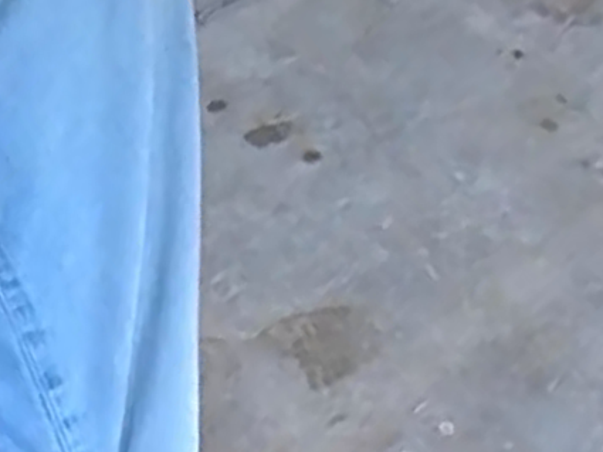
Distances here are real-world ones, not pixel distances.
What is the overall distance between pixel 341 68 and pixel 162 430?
0.651 meters

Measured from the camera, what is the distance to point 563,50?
3.415 ft

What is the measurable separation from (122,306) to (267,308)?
0.404 m

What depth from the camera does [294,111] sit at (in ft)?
3.332

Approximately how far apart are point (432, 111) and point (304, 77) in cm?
14.3

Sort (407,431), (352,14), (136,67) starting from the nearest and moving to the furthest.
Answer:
(136,67) < (407,431) < (352,14)

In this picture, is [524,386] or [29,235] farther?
[524,386]

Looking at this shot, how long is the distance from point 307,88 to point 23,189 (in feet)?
2.184

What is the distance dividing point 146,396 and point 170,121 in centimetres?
14.6

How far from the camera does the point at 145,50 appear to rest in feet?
1.319

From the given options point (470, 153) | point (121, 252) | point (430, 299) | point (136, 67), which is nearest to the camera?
point (136, 67)

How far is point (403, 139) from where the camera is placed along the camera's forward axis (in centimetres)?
99.8

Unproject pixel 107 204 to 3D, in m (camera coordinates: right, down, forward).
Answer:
(-0.085, -0.009, 0.428)

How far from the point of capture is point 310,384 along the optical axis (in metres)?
0.781

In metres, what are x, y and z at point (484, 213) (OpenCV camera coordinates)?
(0.170, -0.012, 0.908)

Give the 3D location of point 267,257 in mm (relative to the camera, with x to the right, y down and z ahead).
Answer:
(-31, 28, 895)

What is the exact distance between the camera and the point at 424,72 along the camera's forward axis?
106.2cm

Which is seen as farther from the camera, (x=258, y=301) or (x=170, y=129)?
(x=258, y=301)

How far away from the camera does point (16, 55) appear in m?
0.374

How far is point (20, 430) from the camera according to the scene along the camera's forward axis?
48.7 centimetres

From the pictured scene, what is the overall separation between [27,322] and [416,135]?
0.624 metres

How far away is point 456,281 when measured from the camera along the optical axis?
84.8 centimetres
